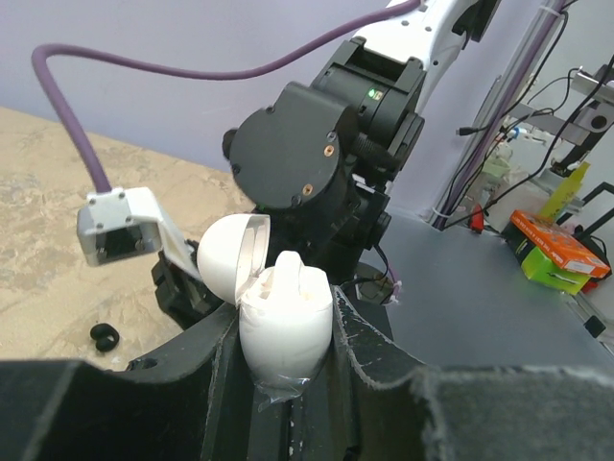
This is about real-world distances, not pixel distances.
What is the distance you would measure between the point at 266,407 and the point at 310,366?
281 mm

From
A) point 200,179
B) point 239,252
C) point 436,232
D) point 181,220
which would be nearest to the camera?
point 239,252

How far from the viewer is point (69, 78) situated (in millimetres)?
664

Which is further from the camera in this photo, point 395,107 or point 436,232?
point 436,232

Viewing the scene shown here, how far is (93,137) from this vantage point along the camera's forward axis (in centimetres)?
65.8

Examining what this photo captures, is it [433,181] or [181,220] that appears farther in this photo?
[433,181]

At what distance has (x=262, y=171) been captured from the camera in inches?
7.17

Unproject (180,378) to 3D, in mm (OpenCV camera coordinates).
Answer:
(-21, 23, 59)

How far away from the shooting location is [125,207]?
0.197 metres

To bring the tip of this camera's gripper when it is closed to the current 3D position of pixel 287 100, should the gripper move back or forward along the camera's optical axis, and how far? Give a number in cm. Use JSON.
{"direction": "forward", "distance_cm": 3.9}

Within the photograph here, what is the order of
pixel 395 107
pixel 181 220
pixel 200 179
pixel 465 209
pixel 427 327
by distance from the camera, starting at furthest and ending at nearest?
1. pixel 465 209
2. pixel 200 179
3. pixel 181 220
4. pixel 427 327
5. pixel 395 107

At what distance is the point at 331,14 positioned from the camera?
0.619m

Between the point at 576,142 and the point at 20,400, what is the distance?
880 millimetres

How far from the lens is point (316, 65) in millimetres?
659

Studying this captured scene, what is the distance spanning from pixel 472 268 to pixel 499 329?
16.0 centimetres

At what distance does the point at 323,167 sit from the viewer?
0.178 metres

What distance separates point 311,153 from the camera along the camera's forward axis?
0.180 m

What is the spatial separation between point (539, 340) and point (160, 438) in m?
0.634

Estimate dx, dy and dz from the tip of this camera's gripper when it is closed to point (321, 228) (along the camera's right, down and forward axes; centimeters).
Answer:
(1.3, -2.8, 8.1)

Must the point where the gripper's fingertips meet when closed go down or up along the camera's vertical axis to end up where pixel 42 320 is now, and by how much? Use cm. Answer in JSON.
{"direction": "down", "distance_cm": 5.5}

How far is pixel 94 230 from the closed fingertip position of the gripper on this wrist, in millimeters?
116

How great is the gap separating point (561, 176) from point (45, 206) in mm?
1419

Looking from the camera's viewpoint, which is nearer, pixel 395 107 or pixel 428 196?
pixel 395 107

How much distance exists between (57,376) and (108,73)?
776mm

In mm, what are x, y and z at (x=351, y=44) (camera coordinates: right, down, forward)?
(27, -134, 264)

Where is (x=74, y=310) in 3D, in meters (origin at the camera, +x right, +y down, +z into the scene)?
(-0.230, 0.074, 0.356)

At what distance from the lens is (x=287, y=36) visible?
636mm
